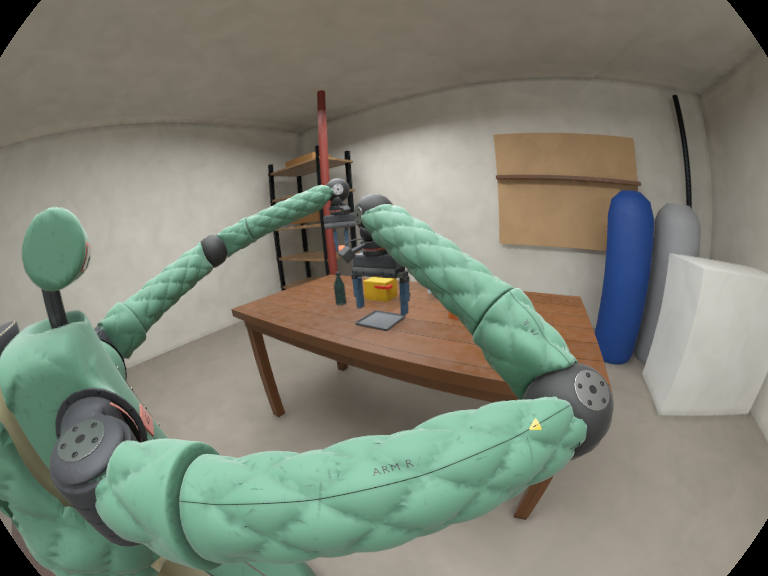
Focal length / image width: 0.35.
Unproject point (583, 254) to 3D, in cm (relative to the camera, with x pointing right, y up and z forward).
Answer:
(226.9, 38.1, 247.4)

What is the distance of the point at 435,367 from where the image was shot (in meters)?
0.813

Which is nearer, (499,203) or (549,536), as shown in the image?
(549,536)

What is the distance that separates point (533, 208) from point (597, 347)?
2326mm

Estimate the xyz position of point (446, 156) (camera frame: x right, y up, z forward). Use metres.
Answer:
(0.782, 1.646, 3.045)

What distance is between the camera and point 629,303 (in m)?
1.642

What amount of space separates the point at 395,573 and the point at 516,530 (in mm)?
579

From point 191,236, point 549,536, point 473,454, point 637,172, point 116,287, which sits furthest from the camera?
point 191,236

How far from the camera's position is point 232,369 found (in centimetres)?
237.4

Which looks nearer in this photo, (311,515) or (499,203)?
(311,515)

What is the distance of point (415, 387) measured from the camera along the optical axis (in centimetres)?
204.8

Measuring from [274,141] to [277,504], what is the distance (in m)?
4.814

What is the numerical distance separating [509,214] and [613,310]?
5.120 ft

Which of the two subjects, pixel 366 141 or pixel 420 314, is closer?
pixel 420 314

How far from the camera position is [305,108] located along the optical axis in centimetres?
310.5

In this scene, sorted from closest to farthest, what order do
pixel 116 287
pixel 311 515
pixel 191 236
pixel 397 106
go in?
pixel 311 515, pixel 116 287, pixel 191 236, pixel 397 106

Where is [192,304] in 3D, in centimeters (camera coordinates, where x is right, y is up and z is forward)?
(-258.9, -22.3, 301.2)

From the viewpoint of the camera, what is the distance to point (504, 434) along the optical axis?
18.7cm

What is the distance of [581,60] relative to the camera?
1.487 m

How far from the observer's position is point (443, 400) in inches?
72.97

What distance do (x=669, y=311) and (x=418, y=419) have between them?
2139 millimetres

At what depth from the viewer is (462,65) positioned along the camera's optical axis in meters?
2.120

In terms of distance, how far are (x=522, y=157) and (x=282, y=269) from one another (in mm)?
3665
